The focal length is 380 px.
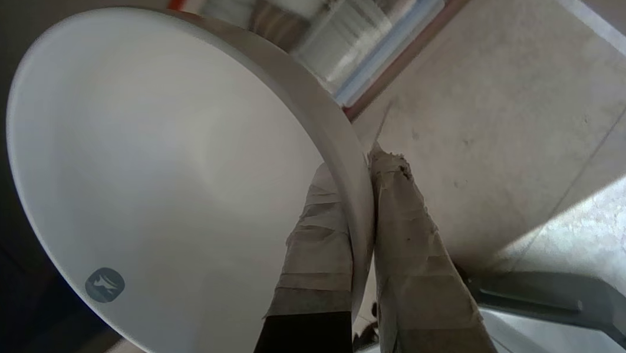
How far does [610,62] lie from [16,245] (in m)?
0.792

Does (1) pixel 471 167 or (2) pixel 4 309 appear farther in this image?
(1) pixel 471 167

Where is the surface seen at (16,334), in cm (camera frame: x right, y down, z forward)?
(-34.7, 18.5, 45.2)

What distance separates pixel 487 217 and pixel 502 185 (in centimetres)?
6.8

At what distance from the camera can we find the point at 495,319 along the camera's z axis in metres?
0.471

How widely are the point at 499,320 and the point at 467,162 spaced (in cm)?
28.2

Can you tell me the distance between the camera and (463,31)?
1.916 feet

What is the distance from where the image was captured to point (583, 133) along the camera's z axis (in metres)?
0.566

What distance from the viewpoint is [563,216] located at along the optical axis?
0.617m

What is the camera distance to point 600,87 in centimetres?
53.8

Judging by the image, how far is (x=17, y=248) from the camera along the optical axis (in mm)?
418

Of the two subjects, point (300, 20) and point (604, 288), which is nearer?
point (300, 20)

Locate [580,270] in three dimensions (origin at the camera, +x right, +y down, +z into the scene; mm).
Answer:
(469, 163, 633)

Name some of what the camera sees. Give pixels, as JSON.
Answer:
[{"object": "dish", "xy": [143, 166]}]

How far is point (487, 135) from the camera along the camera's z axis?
2.050ft

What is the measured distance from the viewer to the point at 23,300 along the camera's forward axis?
1.448 feet

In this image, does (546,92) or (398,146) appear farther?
(398,146)

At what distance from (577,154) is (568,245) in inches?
6.36
